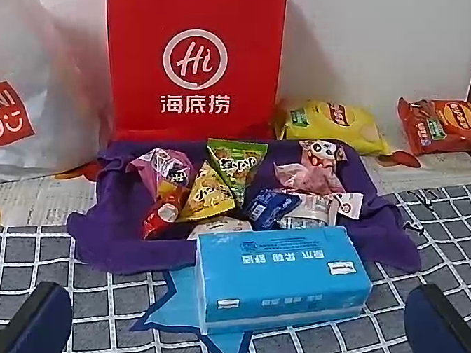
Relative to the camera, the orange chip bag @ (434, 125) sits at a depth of 0.707 m.
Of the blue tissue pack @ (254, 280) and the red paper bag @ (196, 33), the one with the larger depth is the red paper bag.
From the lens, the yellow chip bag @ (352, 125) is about 0.677 m away.
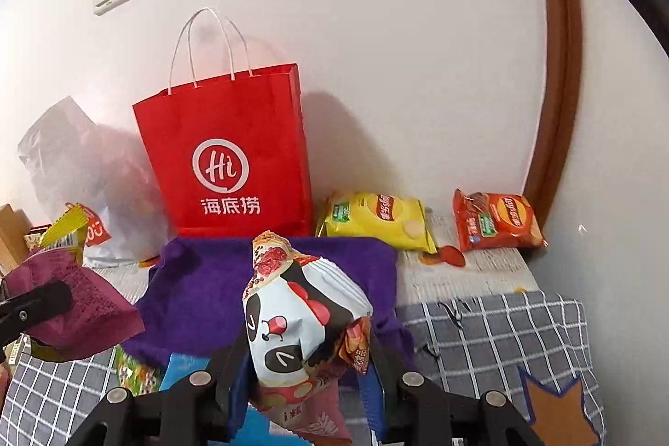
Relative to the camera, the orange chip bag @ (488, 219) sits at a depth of 0.412 m.
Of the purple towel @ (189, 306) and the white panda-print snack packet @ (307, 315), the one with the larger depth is the purple towel.
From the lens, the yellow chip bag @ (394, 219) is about 0.433 m away.
